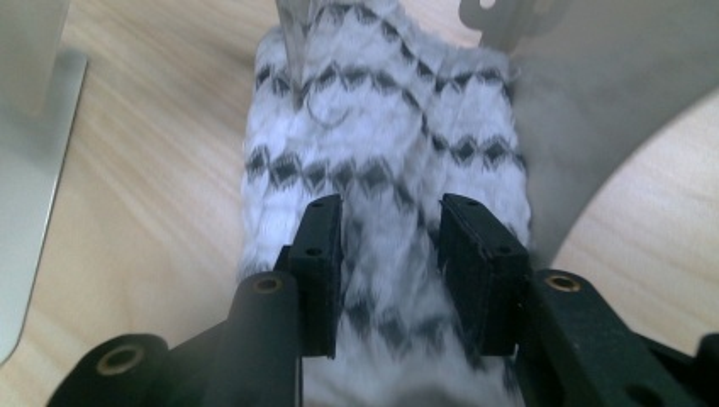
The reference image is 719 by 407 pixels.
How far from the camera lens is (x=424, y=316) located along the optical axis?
0.09 metres

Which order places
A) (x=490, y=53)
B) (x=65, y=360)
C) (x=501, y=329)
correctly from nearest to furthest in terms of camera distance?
(x=501, y=329)
(x=65, y=360)
(x=490, y=53)

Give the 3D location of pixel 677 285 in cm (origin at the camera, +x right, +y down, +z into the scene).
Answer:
(10.7, 2.8, 12.2)

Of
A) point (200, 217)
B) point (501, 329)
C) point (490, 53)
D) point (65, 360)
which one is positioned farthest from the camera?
point (490, 53)

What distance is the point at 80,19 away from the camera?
0.18 meters

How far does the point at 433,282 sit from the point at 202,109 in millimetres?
116

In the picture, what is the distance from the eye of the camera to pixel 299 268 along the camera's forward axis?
0.07 metres

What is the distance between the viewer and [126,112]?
0.483 feet

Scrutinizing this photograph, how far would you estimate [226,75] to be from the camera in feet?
0.53

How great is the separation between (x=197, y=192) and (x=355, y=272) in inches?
2.75

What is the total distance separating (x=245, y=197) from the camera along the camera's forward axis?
0.12m

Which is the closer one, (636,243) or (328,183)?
(328,183)

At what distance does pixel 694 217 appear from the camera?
137 mm

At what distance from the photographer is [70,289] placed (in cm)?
11.0

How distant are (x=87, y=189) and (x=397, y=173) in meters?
0.11

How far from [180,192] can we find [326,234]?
7.6 cm

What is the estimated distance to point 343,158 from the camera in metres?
0.12

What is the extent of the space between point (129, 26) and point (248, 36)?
5.7 centimetres

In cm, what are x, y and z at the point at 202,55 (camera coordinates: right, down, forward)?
(-7.1, -6.7, 16.7)

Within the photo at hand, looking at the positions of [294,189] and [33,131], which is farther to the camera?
[33,131]

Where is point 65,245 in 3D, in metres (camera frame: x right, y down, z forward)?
(-0.094, 0.014, 0.117)

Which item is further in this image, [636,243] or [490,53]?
[490,53]

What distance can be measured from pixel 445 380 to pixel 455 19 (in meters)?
0.18
